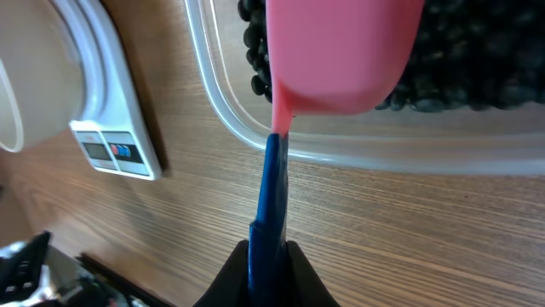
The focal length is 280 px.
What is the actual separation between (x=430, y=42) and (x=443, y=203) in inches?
3.93

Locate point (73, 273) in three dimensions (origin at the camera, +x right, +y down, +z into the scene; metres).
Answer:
(-0.487, 0.299, 0.679)

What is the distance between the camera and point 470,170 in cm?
15.1

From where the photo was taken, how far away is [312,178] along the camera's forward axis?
211mm

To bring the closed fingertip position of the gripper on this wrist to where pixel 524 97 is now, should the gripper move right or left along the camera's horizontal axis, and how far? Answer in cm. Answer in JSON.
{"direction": "right", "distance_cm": 8.9}

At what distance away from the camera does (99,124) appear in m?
0.320

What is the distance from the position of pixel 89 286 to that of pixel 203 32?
60.8 centimetres

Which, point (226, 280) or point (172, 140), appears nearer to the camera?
point (226, 280)

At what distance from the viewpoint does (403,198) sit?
177 mm

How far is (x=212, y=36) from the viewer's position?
0.215 m

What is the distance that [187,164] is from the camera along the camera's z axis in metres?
0.292

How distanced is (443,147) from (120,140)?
0.308 m

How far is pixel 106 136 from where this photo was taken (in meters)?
0.324

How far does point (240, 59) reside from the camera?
0.208 m

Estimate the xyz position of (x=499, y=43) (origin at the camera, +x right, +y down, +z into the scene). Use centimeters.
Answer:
(8.3, -4.0, 9.9)

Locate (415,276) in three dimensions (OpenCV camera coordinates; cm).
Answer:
(10.2, 8.7, 19.3)

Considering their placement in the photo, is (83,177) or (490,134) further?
(83,177)

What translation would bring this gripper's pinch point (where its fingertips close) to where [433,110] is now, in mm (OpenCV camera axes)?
(71, -53, 24)

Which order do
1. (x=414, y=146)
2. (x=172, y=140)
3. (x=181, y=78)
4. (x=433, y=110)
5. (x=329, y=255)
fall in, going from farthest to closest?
1. (x=172, y=140)
2. (x=181, y=78)
3. (x=329, y=255)
4. (x=414, y=146)
5. (x=433, y=110)

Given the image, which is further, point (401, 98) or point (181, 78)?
point (181, 78)

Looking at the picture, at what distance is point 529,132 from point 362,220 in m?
0.107

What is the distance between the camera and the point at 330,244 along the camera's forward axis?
0.224 metres

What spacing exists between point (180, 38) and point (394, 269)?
0.249m

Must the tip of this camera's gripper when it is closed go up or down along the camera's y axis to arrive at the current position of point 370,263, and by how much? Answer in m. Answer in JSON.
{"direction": "down", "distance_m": 0.050}

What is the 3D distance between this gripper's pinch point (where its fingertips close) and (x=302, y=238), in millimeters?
152

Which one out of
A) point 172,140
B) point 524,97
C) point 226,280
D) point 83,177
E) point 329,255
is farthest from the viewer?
point 83,177

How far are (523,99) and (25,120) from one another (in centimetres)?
31.7
